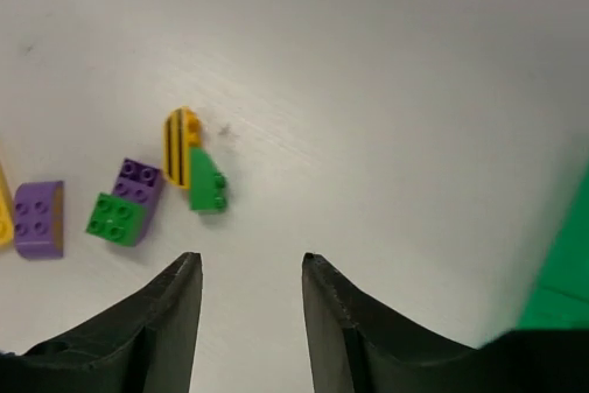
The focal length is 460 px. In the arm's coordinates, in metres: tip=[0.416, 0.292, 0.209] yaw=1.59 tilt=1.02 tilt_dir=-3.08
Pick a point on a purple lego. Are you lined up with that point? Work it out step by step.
Purple lego: pixel (37, 203)
Where the gripper would land if lowered straight down: (273, 269)
Gap right in the picture ≈ -0.180 m
Gap up in the picture ≈ 0.050 m
Picture right, in the arm's axes = (cos(yaw), sin(yaw)) = (cos(1.59), sin(1.59)) = (-0.019, 1.000)
Picture up, in the arm's axes = (-sin(yaw), cos(yaw)) = (-1.000, -0.019)
Move = gap right × picture right + gap up × picture up = -0.180 × (-0.019, 1.000) + 0.050 × (-1.000, -0.019) = (-0.047, -0.181) m
New position = tip + move = (0.416, 0.292) + (-0.047, -0.181) = (0.369, 0.111) m
Distance to move = √((-0.047)² + (-0.181)²) = 0.187 m
Lined up (within 0.02 m)? 0.187 ≥ 0.02, so no
